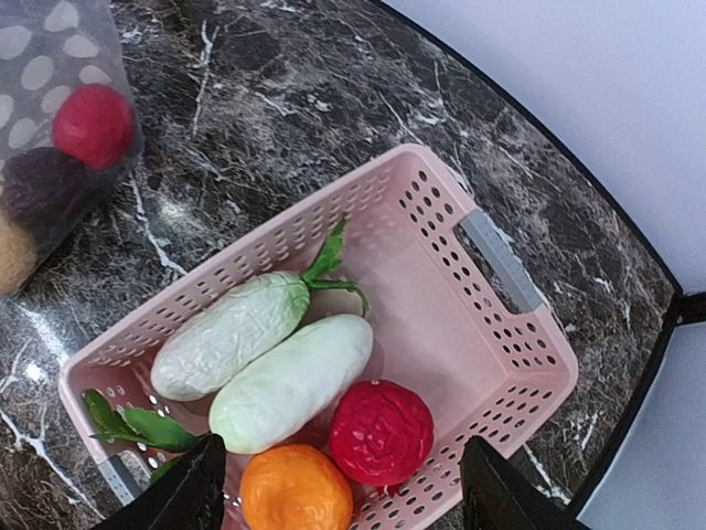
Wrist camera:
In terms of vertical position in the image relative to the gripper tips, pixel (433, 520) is further down.
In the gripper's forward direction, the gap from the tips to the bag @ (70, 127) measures 15.7 cm.
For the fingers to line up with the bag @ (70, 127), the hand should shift 18.6 cm to the left.
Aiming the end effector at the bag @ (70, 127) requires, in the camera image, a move up.
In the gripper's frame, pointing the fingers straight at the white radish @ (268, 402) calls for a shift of 4.7 cm to the left and 8.4 cm down.
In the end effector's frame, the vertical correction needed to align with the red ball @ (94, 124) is 8.5 cm up.
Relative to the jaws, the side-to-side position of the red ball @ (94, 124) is 17.8 cm to the left.
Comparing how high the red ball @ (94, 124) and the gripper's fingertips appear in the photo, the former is higher.
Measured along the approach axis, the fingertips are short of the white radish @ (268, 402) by 10.1 cm.
